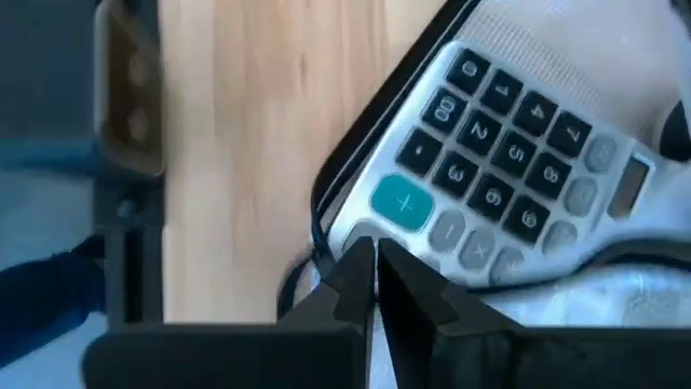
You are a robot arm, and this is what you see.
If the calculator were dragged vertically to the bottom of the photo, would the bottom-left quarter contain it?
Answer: no
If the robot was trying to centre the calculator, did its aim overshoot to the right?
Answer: no
